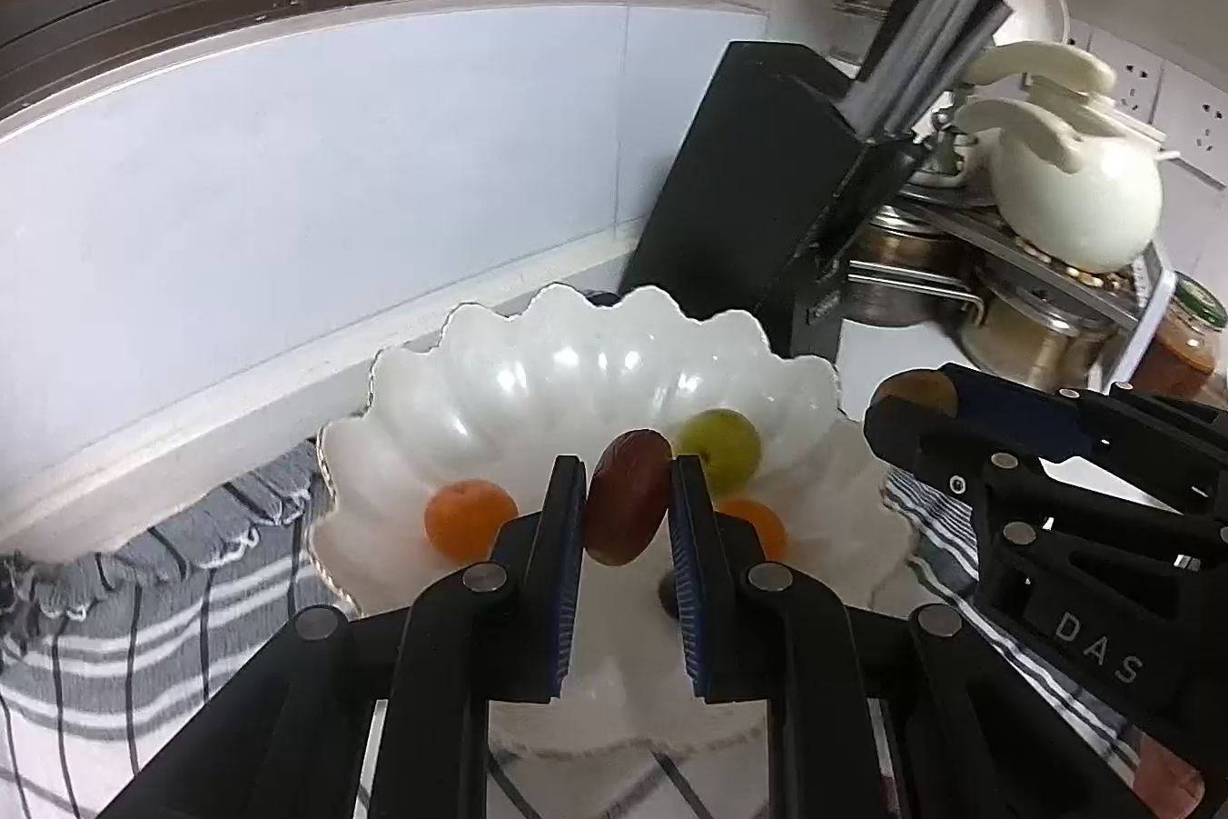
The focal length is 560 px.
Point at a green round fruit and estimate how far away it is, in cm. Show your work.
Location: (725, 440)
Endpoints: (695, 416), (750, 479)
Apparent span = sqrt((750 - 695)**2 + (479 - 416)**2) = 84 px
Physical span ~ 4.6 cm
Depth = focal length * physical span / apparent span = 560 * 4.6 / 84 = 30.7 cm
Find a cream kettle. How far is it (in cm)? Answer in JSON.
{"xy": [1074, 169], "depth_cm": 24.4}
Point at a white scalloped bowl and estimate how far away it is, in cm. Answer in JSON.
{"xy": [533, 386], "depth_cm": 34.8}
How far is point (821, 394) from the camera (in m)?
0.309
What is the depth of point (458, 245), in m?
0.368
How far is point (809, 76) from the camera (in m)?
0.289
